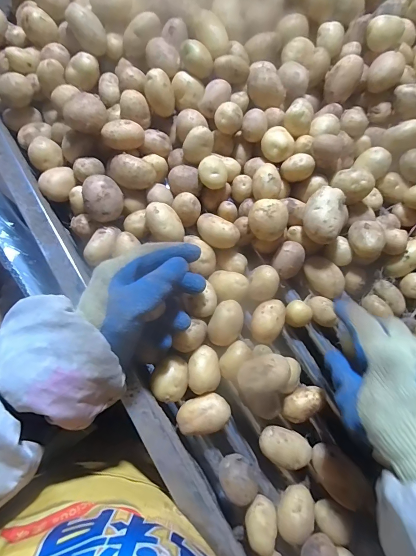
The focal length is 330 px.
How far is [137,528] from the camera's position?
238 mm

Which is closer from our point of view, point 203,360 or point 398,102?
point 203,360

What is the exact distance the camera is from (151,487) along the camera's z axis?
0.336 meters

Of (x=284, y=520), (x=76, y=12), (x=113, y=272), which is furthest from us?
(x=76, y=12)

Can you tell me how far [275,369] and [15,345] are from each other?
0.239m

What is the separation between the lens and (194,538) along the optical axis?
29.3 cm

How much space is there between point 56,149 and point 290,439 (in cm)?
45.1

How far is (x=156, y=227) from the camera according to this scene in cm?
38.2

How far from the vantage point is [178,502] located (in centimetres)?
32.1

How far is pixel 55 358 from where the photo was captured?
26.6cm

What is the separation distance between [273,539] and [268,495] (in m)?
0.040

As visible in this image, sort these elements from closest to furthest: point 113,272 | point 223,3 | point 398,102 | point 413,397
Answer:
point 413,397
point 113,272
point 398,102
point 223,3

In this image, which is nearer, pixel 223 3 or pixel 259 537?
pixel 259 537

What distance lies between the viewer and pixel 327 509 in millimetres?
356

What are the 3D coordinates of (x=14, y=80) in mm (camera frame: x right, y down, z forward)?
(-238, -244, 411)

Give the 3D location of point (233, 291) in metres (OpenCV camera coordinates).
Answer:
(0.030, 0.016, 0.393)

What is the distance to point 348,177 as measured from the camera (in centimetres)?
40.8

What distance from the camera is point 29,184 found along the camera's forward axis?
0.396 metres

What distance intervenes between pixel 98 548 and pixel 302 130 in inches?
18.12

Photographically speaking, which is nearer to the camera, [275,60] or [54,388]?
[54,388]

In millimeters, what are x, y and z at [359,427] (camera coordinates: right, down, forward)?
(127, 125, 278)

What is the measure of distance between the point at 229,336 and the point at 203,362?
42 mm

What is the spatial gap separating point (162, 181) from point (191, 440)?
32.6 centimetres
